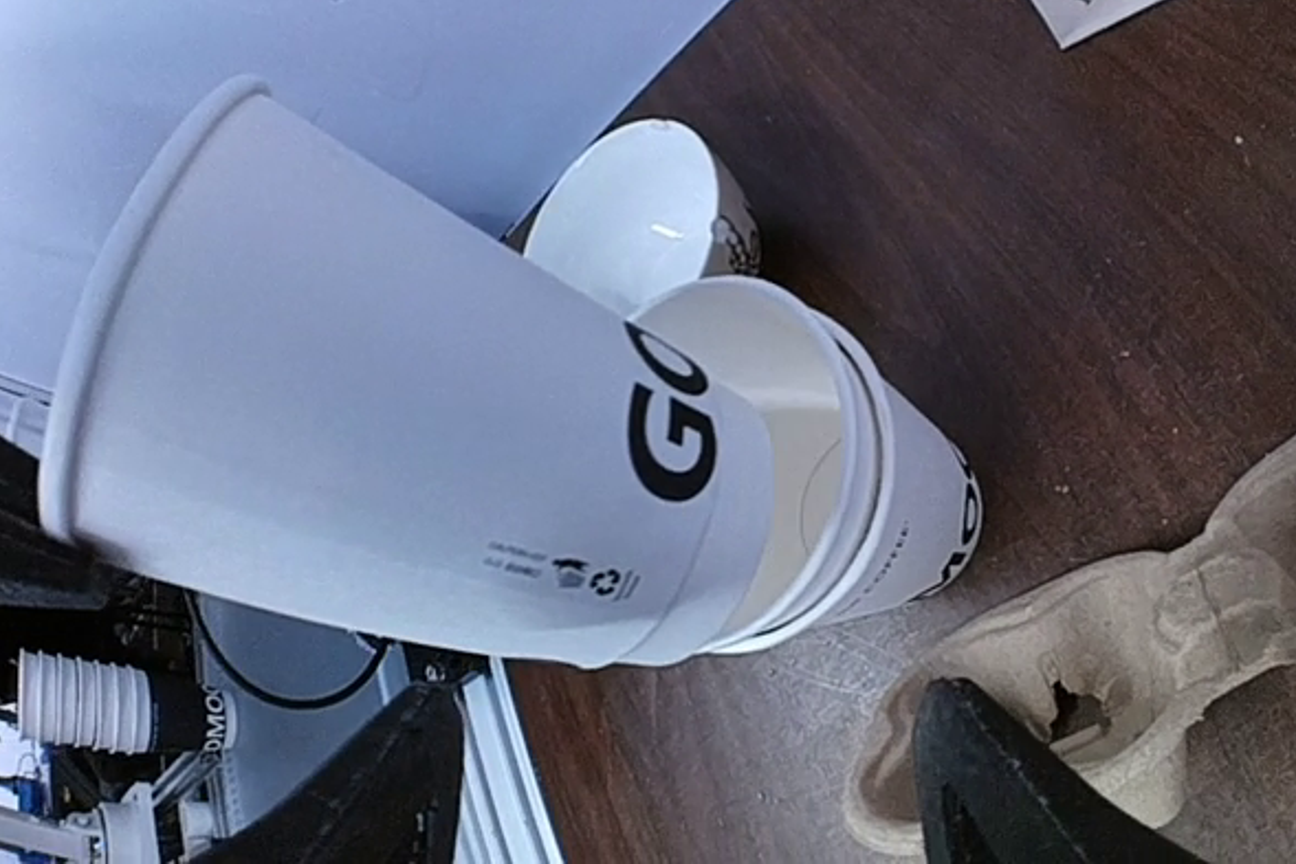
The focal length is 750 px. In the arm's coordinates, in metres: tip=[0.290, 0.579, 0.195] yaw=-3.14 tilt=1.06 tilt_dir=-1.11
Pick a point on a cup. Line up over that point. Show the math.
Cup: at (339, 414)
Going straight down, the gripper lands at: (1012, 682)
Error right in the image: about -0.015 m
Error up in the image: about 0.036 m
Image right, in the arm's axes = (cos(yaw), sin(yaw)) = (cos(-3.14), sin(-3.14)) = (-1.000, -0.002)
Image up, in the arm's axes = (-sin(yaw), cos(yaw)) = (0.002, -1.000)
Move = error right * image right + error up * image up = -0.015 * (-1.000, -0.002) + 0.036 * (0.002, -1.000) = (0.015, -0.036) m
Goal = tip + move = (0.290, 0.579) + (0.015, -0.036) = (0.305, 0.543) m
Distance to move = sqrt(0.015^2 + (-0.036)^2) = 0.039 m
Lined up before the move (within 0.02 m)? 0.039 >= 0.02, so no
